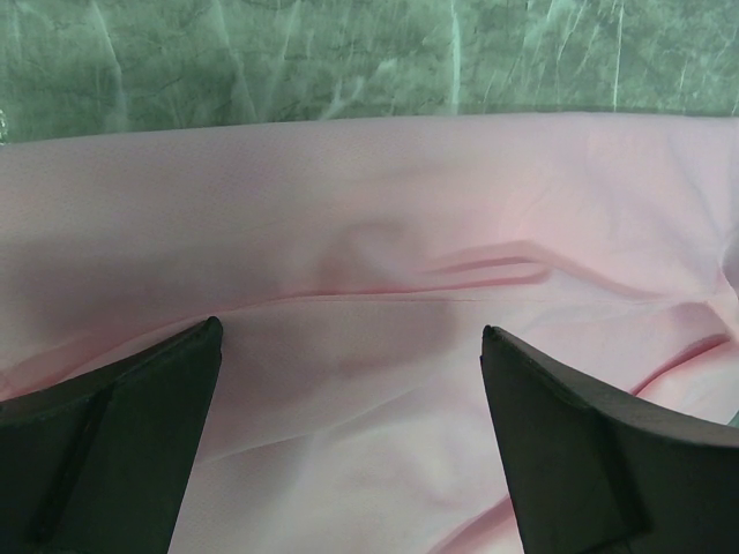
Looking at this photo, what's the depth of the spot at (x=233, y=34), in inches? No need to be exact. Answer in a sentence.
The spot at (x=233, y=34) sits 5 inches from the camera.
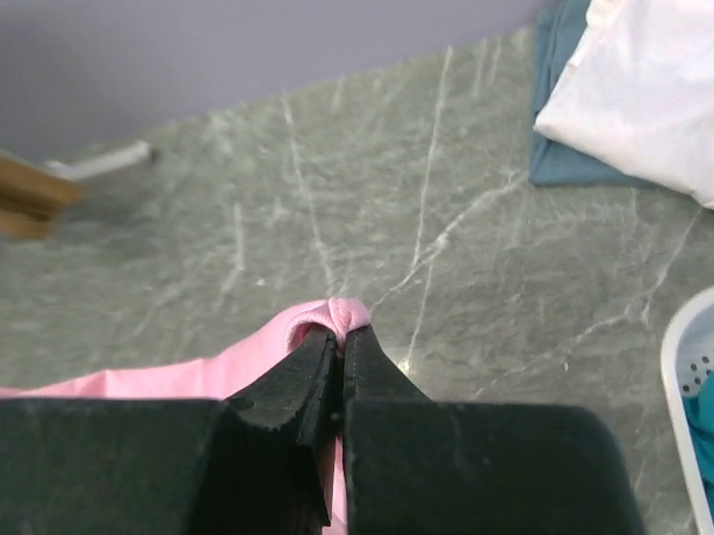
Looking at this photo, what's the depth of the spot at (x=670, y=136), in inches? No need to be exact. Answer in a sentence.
The spot at (x=670, y=136) sits 17 inches from the camera.
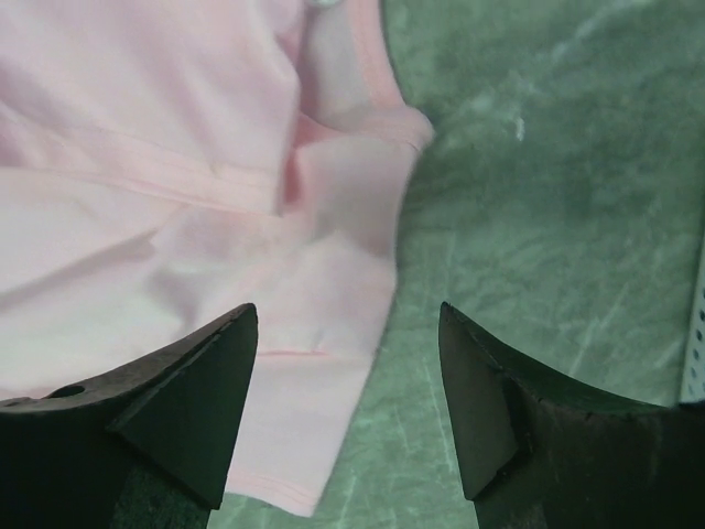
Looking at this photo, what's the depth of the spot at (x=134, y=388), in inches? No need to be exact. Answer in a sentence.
The spot at (x=134, y=388) sits 3 inches from the camera.
